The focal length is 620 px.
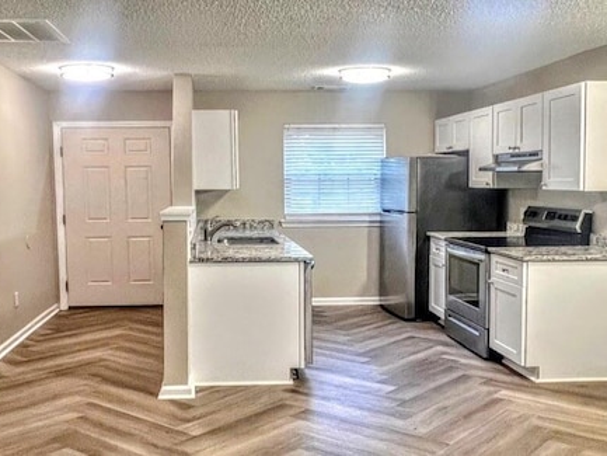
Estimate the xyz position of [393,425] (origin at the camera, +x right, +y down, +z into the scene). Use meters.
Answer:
(0.49, 1.08, 3.41)

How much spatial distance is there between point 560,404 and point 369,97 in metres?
3.72

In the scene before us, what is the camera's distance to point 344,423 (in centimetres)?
345

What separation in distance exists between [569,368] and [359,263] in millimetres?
2730

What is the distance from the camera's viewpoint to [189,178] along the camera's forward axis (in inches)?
181

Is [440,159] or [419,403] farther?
[440,159]

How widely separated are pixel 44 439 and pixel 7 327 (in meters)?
1.99

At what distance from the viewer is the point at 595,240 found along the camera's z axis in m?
4.47

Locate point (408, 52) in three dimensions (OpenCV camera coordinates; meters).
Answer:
(0.75, -1.26, 4.48)

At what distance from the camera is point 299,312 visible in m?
4.06

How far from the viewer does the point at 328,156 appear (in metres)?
6.52

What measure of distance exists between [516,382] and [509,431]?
2.82 ft

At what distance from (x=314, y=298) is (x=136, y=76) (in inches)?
113

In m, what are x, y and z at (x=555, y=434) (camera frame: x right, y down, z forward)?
(1.33, 1.09, 3.33)

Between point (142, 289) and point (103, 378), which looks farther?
point (142, 289)

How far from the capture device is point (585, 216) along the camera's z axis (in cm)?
451

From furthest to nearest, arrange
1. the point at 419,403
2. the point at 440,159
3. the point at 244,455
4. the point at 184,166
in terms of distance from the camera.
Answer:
the point at 440,159 > the point at 184,166 > the point at 419,403 > the point at 244,455

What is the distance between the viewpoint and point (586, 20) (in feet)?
12.0

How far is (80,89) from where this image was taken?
607cm

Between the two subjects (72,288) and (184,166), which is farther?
(72,288)

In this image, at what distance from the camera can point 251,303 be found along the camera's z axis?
4.03m

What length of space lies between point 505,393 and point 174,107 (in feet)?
10.2

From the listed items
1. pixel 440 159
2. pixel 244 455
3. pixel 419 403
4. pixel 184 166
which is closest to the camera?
pixel 244 455
